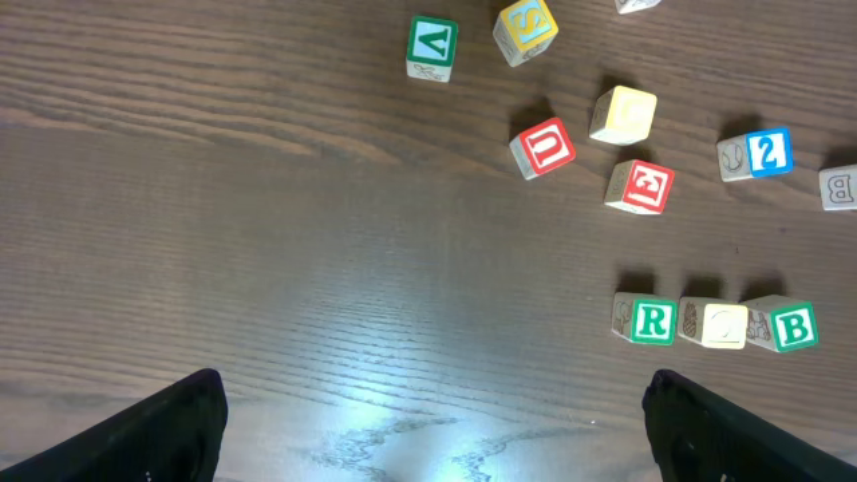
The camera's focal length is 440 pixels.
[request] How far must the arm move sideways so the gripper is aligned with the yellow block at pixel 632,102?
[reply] Right by 13.2 centimeters
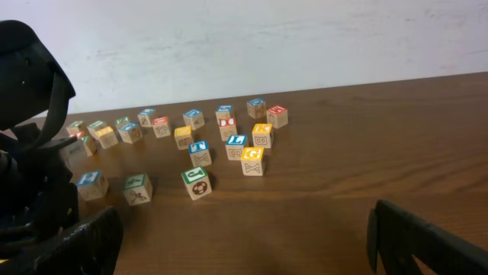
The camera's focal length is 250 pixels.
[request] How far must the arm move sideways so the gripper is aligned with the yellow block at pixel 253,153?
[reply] Right by 1.5 centimeters
